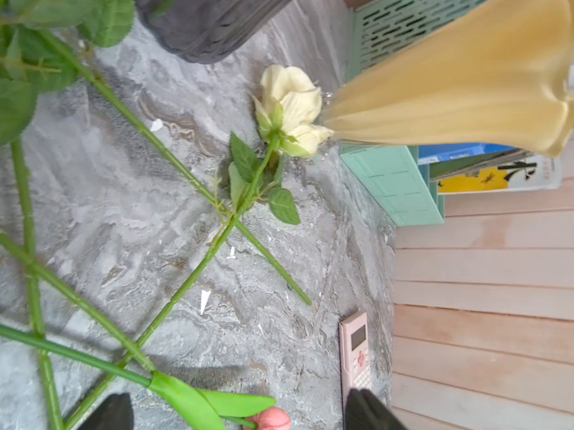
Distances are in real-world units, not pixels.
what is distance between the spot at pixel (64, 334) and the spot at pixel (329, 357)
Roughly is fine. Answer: 34 centimeters
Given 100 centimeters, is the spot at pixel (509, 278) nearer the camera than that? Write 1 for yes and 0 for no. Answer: 1
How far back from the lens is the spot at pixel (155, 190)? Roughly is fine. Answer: 21 centimeters
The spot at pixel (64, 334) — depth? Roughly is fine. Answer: 15 centimeters
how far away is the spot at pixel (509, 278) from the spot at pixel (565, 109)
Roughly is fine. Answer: 48 centimeters
